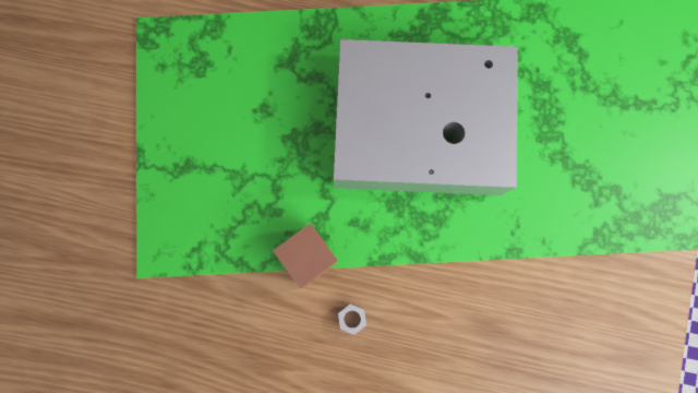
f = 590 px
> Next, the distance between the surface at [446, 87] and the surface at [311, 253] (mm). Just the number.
203
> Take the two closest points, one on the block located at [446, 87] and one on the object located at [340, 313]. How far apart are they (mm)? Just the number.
116
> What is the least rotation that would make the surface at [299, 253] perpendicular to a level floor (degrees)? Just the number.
90
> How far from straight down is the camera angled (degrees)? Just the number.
8
